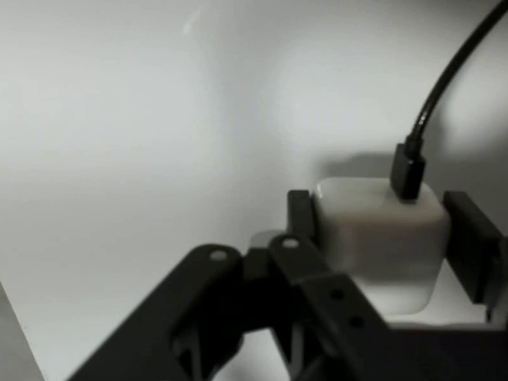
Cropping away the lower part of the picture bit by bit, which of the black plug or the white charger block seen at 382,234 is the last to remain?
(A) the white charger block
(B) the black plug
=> (B)
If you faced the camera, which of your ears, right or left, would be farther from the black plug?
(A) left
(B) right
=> (B)
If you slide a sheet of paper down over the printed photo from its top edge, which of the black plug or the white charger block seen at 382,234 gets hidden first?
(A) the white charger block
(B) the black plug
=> (B)
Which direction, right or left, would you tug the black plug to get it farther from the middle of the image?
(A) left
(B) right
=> (B)
